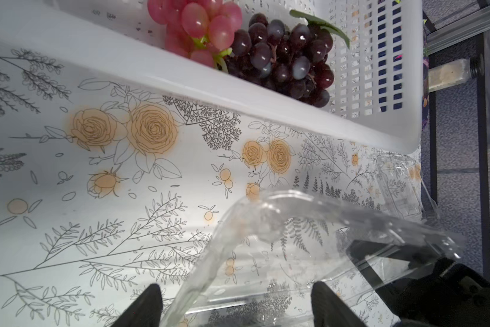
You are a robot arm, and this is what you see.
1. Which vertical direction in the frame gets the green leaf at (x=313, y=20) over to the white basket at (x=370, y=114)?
Down
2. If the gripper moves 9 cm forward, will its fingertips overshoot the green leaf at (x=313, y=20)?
No
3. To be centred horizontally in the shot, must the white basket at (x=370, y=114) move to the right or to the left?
Left
